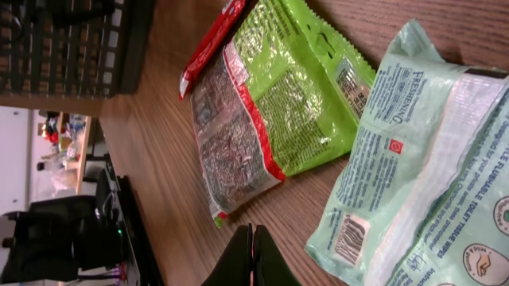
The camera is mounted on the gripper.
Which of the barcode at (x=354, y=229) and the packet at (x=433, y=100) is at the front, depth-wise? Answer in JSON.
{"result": "packet"}
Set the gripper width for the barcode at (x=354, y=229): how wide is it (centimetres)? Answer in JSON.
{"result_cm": 1.1}
